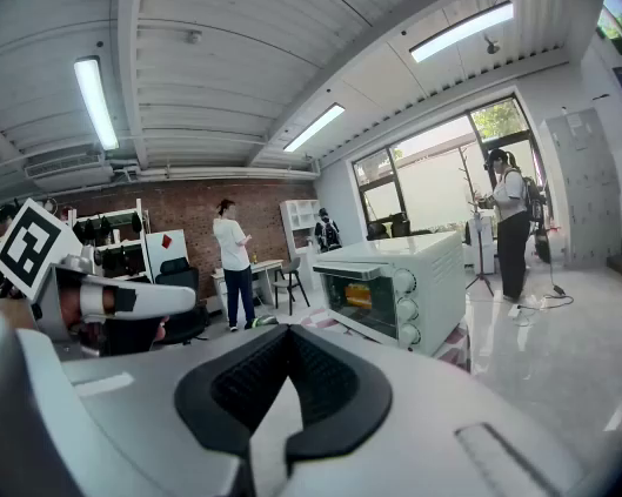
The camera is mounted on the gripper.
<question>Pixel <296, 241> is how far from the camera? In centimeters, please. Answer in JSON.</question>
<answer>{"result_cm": 392.4}</answer>
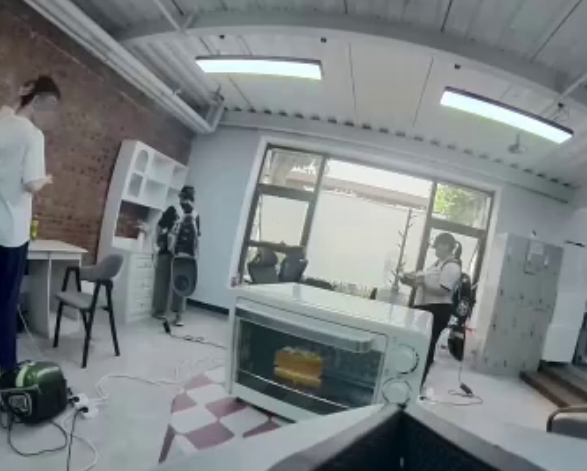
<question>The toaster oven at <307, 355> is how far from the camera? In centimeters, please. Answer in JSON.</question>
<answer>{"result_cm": 53.9}</answer>
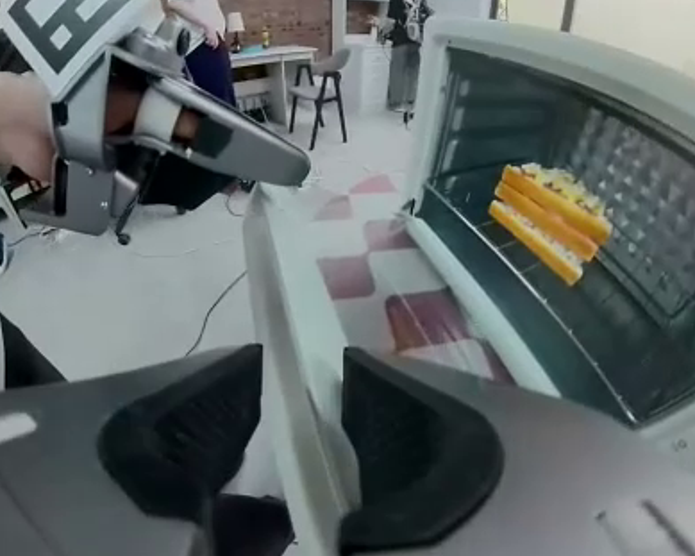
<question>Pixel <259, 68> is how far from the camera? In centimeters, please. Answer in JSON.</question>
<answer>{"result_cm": 203.0}</answer>
